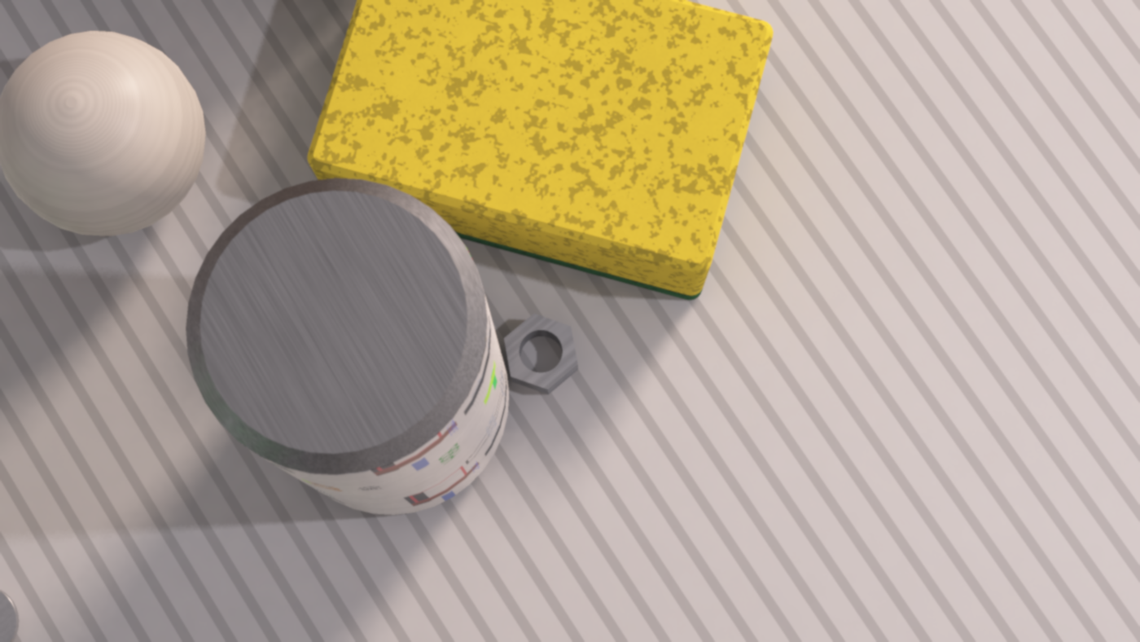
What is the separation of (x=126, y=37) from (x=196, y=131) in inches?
1.26

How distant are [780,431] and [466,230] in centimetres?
10.6

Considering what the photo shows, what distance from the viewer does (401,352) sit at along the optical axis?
0.366 metres

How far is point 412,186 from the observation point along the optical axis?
458 mm

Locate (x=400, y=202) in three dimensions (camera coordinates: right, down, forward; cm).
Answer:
(-3.7, -2.6, 37.3)

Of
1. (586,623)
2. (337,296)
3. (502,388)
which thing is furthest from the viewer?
(586,623)

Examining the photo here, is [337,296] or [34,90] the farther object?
[34,90]

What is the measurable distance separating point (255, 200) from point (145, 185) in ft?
0.157

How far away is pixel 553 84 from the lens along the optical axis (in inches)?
18.23

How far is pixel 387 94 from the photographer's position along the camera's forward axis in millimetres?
463

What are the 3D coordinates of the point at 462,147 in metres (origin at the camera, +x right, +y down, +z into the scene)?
(-0.029, -0.047, 0.460)

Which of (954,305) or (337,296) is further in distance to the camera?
(954,305)

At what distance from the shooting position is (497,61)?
1.523 feet

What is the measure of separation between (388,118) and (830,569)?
0.577 feet

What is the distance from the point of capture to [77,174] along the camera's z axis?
44.8 centimetres

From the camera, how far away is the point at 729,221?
497mm

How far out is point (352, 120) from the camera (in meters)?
0.461

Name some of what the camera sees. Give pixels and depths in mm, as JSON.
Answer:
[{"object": "sponge", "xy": [553, 125], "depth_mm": 461}, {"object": "ball", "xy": [100, 134], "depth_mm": 446}]
